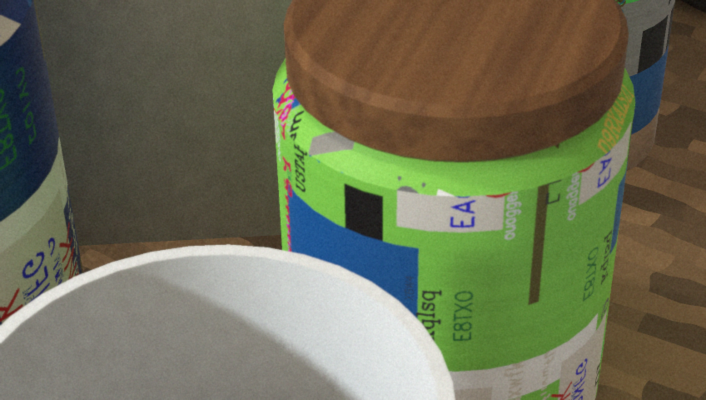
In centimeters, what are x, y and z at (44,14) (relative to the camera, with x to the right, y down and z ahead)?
(-8.7, -5.2, 38.7)

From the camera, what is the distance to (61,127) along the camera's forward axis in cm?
41.0

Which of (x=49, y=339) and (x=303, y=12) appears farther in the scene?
(x=303, y=12)

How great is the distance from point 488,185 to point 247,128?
0.134 meters

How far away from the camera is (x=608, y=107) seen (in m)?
0.308

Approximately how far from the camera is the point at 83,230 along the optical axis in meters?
0.434

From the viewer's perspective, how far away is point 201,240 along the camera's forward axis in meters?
0.439

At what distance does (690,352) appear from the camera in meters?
0.395

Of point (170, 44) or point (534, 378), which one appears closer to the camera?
point (534, 378)

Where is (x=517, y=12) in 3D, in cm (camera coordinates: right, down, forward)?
(3.8, -4.3, 31.9)

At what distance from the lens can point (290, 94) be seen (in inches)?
12.69

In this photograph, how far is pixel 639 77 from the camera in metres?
0.443

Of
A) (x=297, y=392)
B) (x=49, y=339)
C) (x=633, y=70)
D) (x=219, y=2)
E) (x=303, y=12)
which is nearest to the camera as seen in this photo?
(x=49, y=339)

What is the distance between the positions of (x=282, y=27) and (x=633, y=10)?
111mm

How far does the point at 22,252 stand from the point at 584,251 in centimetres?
13.4

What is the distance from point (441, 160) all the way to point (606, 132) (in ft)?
0.136

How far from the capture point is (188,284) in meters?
0.271
